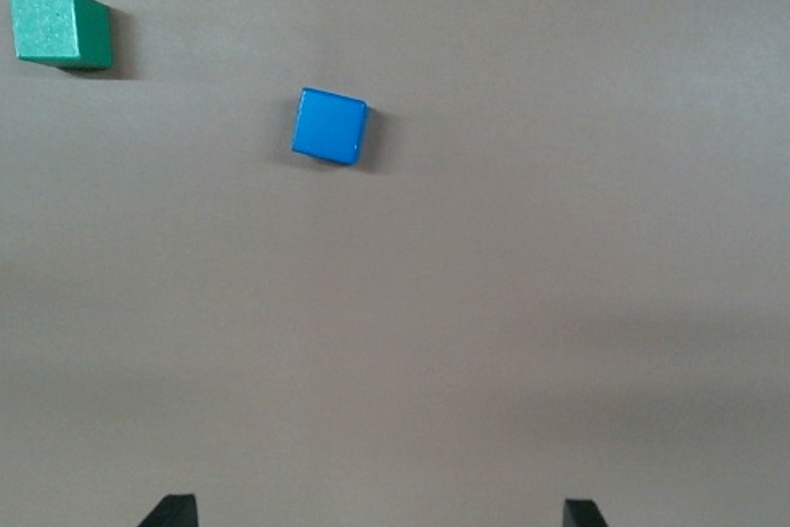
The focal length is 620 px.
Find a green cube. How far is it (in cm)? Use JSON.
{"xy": [63, 28], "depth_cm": 46.4}
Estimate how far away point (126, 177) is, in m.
0.535
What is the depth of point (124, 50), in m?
0.514
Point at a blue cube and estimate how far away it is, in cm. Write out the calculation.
Pixel: (329, 126)
Edges: (296, 118), (363, 135)
Apparent size = √((363 - 296)² + (135 - 118)²) = 69 px
Physical size ≈ 5.3 cm
Distance = focal length · physical size / apparent size = 620 · 5.3 / 69 = 47.6 cm
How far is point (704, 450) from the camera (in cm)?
59.1
